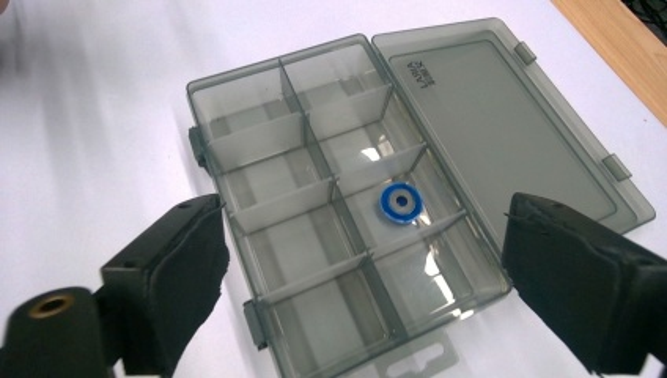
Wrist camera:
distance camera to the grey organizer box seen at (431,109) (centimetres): 26.6
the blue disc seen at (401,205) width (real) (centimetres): 2.9
